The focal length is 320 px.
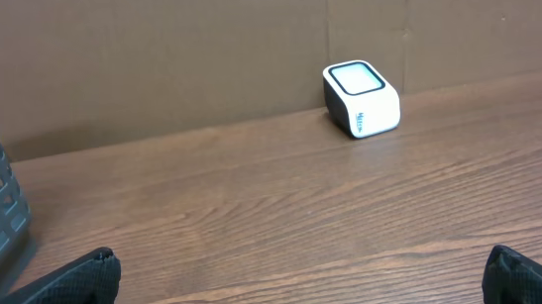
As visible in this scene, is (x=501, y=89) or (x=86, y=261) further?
(x=501, y=89)

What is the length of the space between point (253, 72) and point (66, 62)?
0.322m

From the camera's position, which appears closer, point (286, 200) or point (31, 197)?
point (286, 200)

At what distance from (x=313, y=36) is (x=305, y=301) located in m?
0.453

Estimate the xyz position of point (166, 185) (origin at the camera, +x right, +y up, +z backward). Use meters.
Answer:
(-0.148, -0.048, -0.468)

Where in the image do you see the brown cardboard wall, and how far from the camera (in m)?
[170,42], 0.567 m

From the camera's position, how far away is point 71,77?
58.9 cm

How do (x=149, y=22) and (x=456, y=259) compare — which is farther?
(x=149, y=22)

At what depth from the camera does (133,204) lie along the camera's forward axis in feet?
1.441

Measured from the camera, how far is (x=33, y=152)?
651 millimetres

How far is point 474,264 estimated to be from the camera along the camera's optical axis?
0.894 ft

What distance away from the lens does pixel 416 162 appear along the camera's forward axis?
42.0cm

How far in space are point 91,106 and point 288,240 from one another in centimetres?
48.2

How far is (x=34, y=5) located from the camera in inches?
20.91

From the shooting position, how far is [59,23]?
0.546 m

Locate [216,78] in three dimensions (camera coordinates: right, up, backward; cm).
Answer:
(-9.9, 13.5, -60.1)

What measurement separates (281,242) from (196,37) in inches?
15.63

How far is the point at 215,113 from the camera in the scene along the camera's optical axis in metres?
0.633
